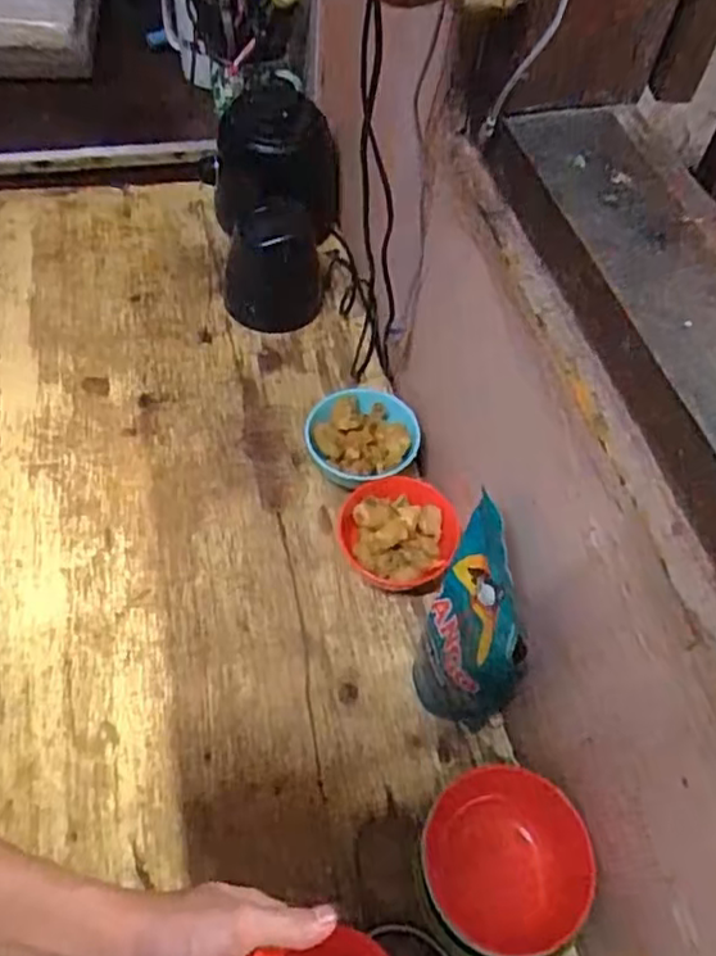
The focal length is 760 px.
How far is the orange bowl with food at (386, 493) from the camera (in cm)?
72.0
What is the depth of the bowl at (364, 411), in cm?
77.7
